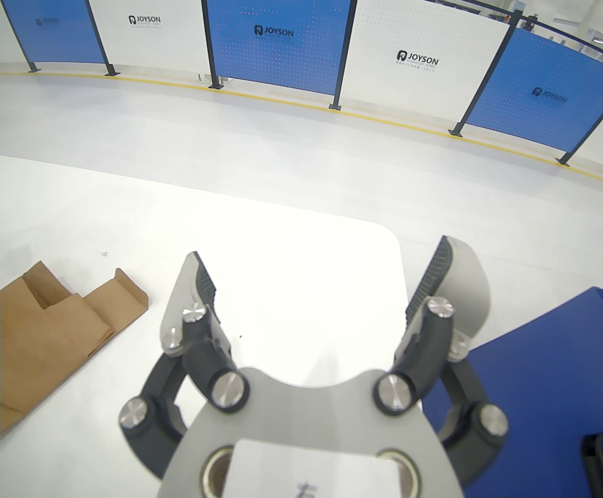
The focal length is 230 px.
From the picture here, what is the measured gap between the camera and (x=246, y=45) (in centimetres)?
236.8

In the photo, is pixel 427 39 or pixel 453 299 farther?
pixel 427 39

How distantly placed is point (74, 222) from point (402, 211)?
1641 mm

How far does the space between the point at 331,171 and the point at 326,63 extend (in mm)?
1465

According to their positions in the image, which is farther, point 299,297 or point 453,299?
point 299,297

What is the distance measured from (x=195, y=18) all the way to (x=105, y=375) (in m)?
3.324

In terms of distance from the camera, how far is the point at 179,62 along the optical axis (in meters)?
2.565

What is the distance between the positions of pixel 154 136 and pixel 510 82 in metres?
3.435

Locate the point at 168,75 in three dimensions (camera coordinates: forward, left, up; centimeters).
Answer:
(271.2, 175.7, 205.8)

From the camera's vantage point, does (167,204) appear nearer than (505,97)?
Yes

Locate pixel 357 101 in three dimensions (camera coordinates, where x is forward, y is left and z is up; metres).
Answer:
(2.596, -0.600, 1.581)

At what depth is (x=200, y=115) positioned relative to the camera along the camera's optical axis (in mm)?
2206

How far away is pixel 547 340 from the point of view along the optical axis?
0.808 ft

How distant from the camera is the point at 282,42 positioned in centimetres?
229.6

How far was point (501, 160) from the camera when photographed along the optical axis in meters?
2.346

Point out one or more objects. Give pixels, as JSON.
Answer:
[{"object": "carton", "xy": [45, 338]}]

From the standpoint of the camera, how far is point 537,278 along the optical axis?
1321 millimetres

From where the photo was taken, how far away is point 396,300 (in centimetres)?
34.4
